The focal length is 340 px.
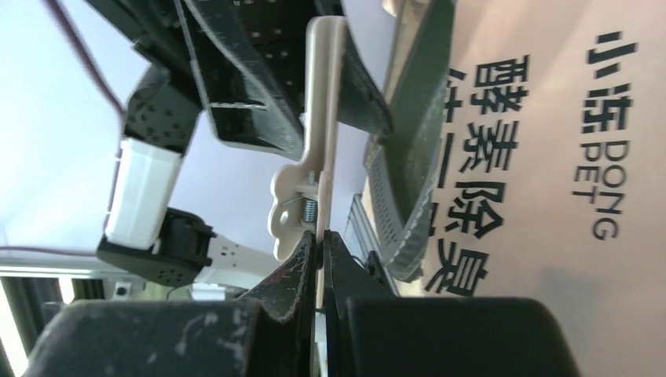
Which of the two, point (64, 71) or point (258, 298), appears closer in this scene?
point (258, 298)

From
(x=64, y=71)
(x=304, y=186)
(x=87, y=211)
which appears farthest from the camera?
(x=87, y=211)

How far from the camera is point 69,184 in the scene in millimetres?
762

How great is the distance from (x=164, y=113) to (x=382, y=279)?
478mm

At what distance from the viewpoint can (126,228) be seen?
1.333ft

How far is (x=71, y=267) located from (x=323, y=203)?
97.8 cm

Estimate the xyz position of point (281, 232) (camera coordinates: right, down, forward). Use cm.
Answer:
(-2.2, 1.8, 14.8)

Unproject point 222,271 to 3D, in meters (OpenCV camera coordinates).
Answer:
(-0.163, 0.119, 0.498)

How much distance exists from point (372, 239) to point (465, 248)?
619 millimetres

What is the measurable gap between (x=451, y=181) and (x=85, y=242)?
0.977 meters

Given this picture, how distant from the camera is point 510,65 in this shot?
0.131m

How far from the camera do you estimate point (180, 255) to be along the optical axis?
459mm

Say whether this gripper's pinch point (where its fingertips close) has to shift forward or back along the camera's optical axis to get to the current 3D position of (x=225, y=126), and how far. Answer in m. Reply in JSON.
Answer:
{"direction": "forward", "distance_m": 0.051}

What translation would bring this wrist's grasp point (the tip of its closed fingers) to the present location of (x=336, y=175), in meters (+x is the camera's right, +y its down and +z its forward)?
(0.012, -0.060, 0.725)

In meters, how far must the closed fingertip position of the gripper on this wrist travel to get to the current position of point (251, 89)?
0.088

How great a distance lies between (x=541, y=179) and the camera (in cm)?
10.9

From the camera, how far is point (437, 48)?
17.91 inches

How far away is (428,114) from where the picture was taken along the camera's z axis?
0.518 meters

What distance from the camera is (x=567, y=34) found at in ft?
0.362

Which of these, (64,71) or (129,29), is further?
(64,71)

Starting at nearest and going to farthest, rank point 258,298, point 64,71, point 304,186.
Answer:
1. point 258,298
2. point 304,186
3. point 64,71

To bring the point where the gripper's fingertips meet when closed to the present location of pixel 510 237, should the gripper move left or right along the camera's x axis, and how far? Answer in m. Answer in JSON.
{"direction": "right", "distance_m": 0.063}

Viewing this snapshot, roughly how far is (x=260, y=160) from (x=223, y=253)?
0.348 meters

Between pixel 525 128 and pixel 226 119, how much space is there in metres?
0.155

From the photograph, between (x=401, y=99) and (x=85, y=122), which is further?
(x=85, y=122)

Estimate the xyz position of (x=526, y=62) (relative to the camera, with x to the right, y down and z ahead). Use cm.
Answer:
(7.2, -4.8, 12.4)

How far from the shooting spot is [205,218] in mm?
873
